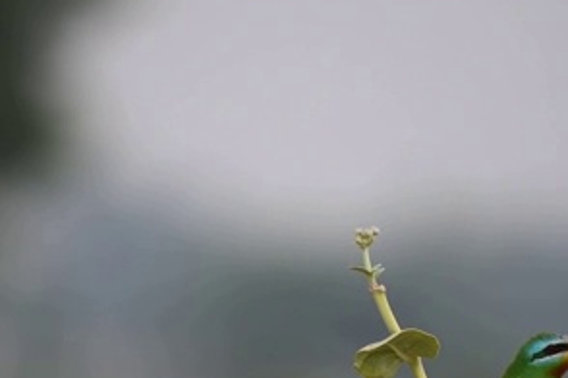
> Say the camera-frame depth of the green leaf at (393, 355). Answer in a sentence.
In camera coordinates, the green leaf at (393, 355) has a depth of 1.52m.
